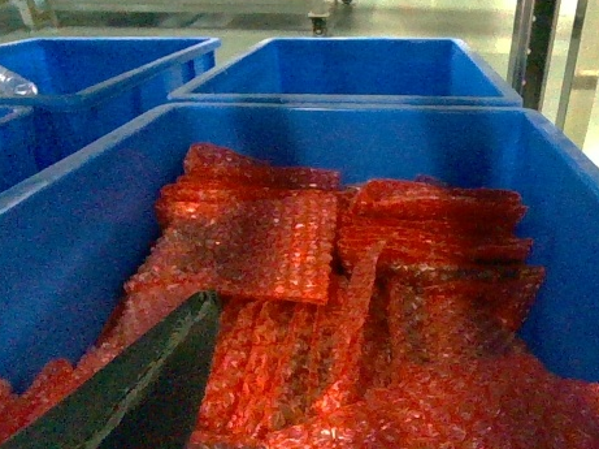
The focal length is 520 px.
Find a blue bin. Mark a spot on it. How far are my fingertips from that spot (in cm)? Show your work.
Where the fingertips would meet: pixel (421, 305), depth ≈ 10.1 cm
Blue bin: pixel (285, 70), depth ≈ 92.3 cm
Ahead = object depth - fingertip depth = 92.3 - 10.1 = 82.2 cm
Right of the fingertips ≈ -16.9 cm
Down from the fingertips ≈ -22.8 cm
Total distance = √(ahead² + right² + down²) = √(82.2² + (-16.9)² + (-22.8)²) = 87.0 cm
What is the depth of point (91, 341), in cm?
33.9
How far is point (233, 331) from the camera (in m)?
0.298
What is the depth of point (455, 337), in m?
0.338
